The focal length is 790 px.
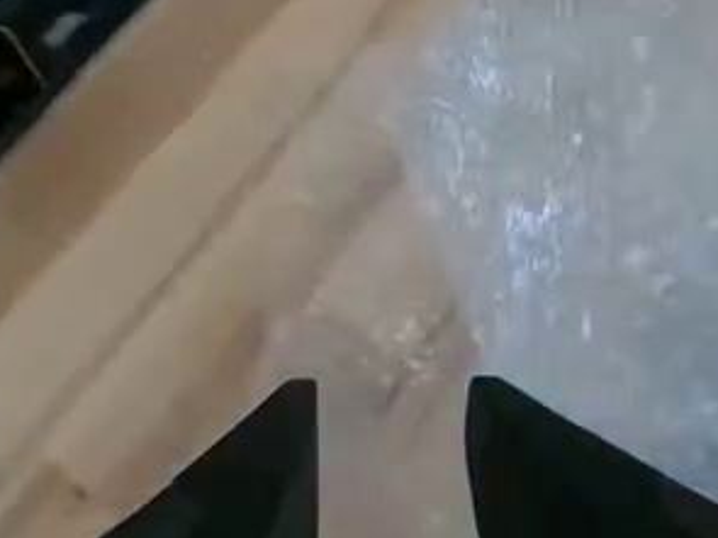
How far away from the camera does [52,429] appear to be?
272mm

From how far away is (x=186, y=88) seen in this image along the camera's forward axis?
325mm

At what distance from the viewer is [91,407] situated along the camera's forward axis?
274mm

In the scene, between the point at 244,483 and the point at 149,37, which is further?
the point at 149,37

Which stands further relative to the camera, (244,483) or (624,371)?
(624,371)

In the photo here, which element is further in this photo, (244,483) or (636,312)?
(636,312)

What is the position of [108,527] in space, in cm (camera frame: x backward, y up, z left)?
(-25.9, -8.6, 8.4)

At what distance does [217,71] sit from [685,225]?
0.193m

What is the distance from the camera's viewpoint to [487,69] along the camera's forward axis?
1.058 feet

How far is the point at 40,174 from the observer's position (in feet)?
1.024

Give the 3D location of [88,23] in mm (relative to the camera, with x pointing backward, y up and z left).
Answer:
(-337, 106, 117)

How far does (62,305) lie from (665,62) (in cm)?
25.4

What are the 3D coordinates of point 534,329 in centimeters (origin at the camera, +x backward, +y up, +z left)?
(-28.1, -2.2, -6.1)

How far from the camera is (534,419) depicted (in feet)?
0.299

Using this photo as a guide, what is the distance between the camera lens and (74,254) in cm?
29.8

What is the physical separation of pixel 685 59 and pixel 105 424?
263 mm

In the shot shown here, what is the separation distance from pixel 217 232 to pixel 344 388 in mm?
78

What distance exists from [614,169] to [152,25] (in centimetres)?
20.0

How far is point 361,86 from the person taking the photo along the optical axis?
322 mm

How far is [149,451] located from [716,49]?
26.7 centimetres

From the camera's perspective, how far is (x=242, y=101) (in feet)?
1.055
